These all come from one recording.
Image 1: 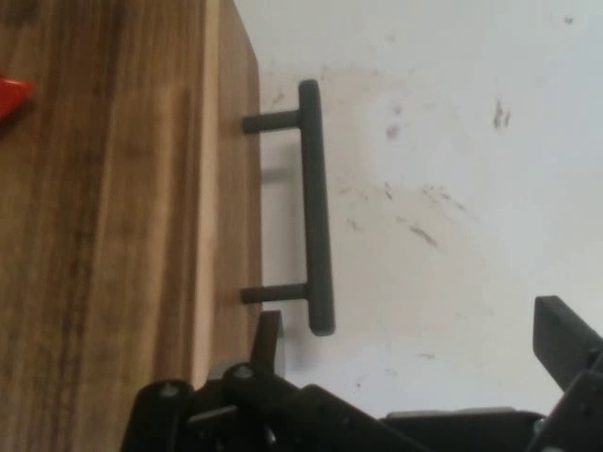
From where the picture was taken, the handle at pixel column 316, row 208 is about 36.4 centimetres away.
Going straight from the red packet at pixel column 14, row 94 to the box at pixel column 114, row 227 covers 10.7 centimetres.
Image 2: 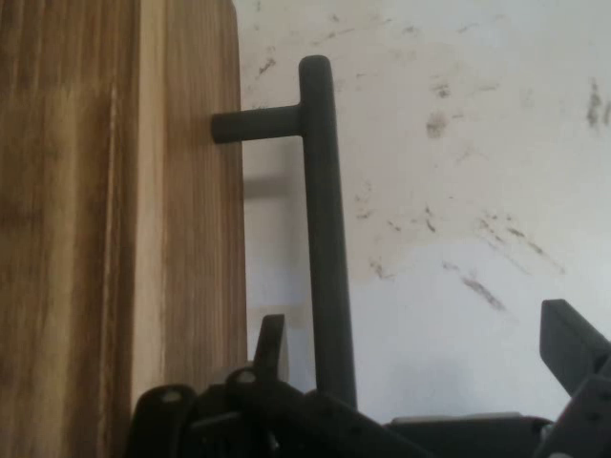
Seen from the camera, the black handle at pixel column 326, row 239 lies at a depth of 23.7 centimetres.
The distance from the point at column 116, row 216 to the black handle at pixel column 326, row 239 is 8.9 centimetres.
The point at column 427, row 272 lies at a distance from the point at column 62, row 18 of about 19.6 centimetres.
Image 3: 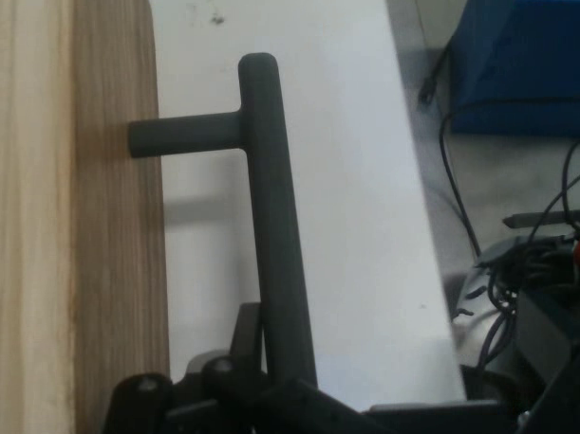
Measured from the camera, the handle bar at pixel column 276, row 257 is 18.0 centimetres away.
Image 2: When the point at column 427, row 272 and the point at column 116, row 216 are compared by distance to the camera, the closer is the point at column 116, row 216.
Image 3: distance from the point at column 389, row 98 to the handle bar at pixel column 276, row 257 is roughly 14.1 centimetres
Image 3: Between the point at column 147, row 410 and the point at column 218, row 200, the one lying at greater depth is the point at column 218, row 200.
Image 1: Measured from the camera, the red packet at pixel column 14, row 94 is 33.3 centimetres away.
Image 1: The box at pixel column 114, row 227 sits 30.1 centimetres from the camera.
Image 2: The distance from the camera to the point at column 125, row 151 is 18.6 centimetres.
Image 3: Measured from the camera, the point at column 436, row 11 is 92.6 centimetres away.
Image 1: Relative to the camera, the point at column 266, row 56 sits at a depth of 50.6 centimetres.
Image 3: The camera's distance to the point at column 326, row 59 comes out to 29.6 centimetres.
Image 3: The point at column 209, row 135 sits 20.1 centimetres from the camera.
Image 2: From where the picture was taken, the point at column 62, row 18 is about 19.8 centimetres away.
